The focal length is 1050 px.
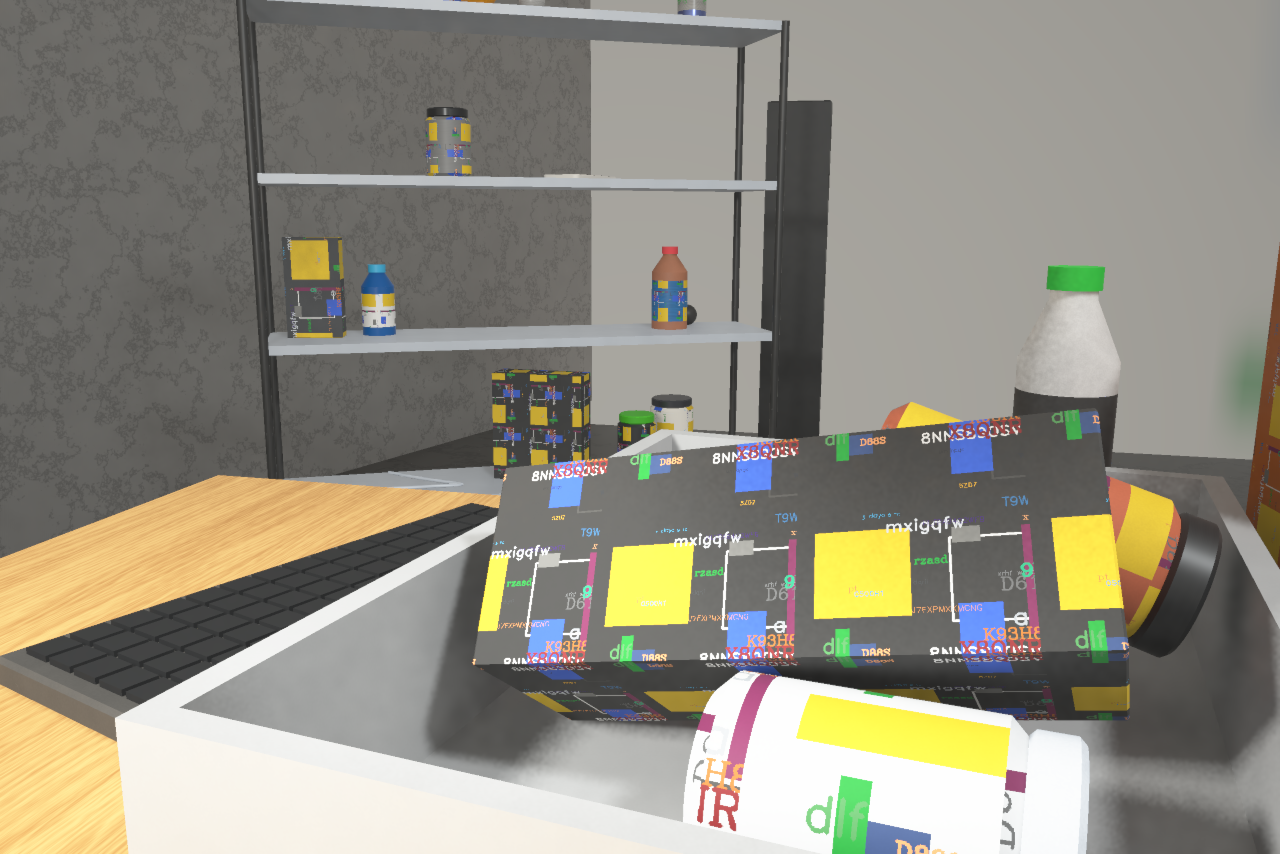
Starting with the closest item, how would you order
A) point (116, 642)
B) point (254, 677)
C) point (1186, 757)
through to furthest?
point (254, 677) → point (1186, 757) → point (116, 642)

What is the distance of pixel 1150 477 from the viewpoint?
1.731ft

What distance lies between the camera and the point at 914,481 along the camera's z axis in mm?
328

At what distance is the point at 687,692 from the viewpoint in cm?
36.5

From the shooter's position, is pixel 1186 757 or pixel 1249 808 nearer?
pixel 1249 808

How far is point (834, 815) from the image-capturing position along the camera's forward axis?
0.906ft

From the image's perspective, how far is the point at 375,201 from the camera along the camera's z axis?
4244mm

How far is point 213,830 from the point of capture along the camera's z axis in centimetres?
26.3

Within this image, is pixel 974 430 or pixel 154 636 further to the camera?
pixel 154 636

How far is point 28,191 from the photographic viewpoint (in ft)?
9.90

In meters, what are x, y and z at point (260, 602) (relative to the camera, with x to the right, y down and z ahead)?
(-0.184, 0.085, 0.507)

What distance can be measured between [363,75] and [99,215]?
129.5 centimetres

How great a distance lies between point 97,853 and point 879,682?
0.26 metres

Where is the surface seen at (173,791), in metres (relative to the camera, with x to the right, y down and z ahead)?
(-0.118, 0.092, 0.265)

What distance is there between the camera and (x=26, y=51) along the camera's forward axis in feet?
9.75

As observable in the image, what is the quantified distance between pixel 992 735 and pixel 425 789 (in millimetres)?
149

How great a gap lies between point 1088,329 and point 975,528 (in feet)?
1.04
